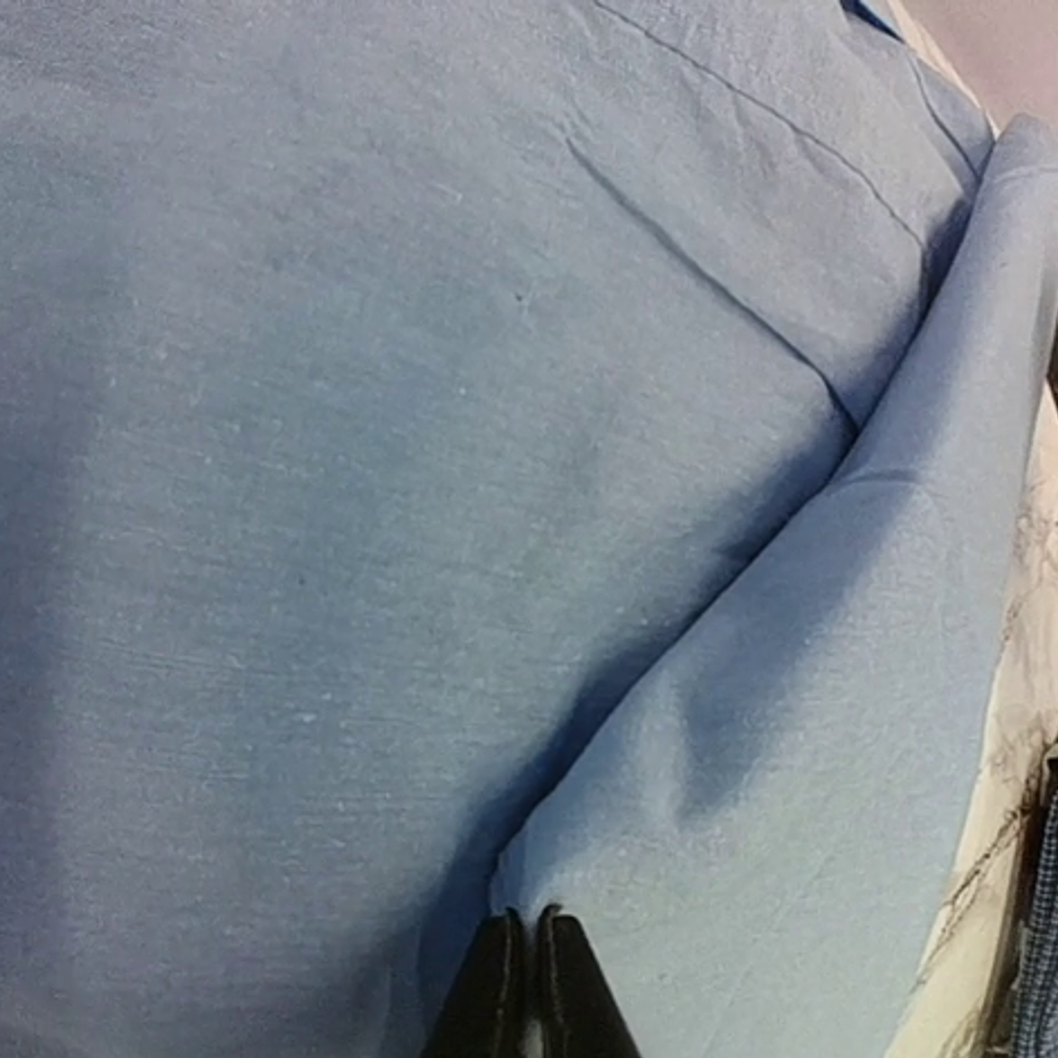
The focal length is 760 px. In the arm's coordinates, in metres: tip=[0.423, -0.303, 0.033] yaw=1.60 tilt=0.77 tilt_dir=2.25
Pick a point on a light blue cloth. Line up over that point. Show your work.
Light blue cloth: pixel (308, 387)
Spot straight below the gripper: (468, 909)
Gap right in the picture ≈ -0.023 m
Gap up in the picture ≈ 0.075 m
Picture right, in the arm's axes = (cos(yaw), sin(yaw)) = (cos(1.60), sin(1.60)) = (-0.029, 1.000)
Picture up, in the arm's axes = (-sin(yaw), cos(yaw)) = (-1.000, -0.029)
Move = gap right × picture right + gap up × picture up = -0.023 × (-0.029, 1.000) + 0.075 × (-1.000, -0.029) = (-0.074, -0.025) m
New position = tip + move = (0.423, -0.303) + (-0.074, -0.025) = (0.349, -0.328) m
Length of the move = √((-0.074)² + (-0.025)²) = 0.078 m
Lined up to begin with (within 0.02 m)? 0.078 ≥ 0.02, so no
